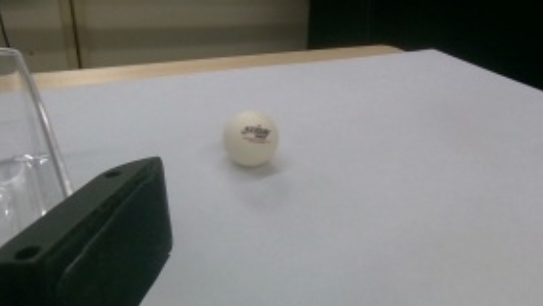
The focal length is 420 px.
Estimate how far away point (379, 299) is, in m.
0.21
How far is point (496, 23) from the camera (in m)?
1.01
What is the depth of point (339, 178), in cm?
30.8
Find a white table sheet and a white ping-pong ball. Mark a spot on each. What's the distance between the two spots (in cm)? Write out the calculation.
White table sheet: at (371, 259), depth ~ 23.8 cm
White ping-pong ball: at (249, 131), depth ~ 28.2 cm
Offset across the image ~ 10.8 cm
Depth offset = 28.2 - 23.8 = 4.4 cm
Straight-line distance = sqrt(offset across the image**2 + depth offset**2) = sqrt(10.8**2 + 4.4**2) = 11.7 cm
